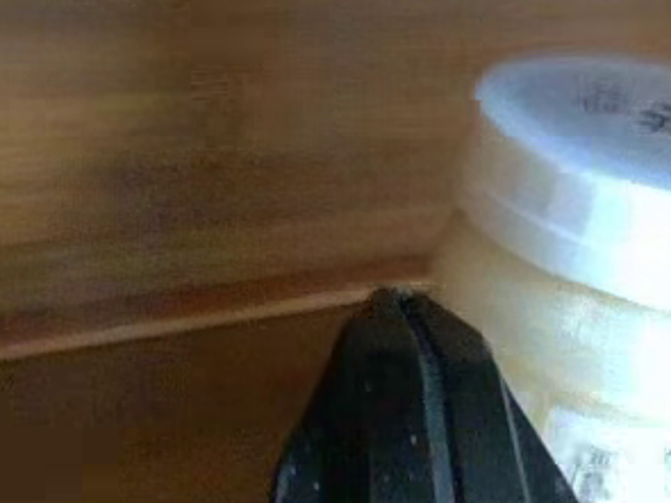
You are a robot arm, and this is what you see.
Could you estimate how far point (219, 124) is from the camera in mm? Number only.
224
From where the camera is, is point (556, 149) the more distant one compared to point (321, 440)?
yes
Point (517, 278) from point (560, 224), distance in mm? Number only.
8
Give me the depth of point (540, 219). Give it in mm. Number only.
107
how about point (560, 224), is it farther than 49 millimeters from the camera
yes
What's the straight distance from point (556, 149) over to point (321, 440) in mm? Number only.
49
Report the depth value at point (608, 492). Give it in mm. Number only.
111
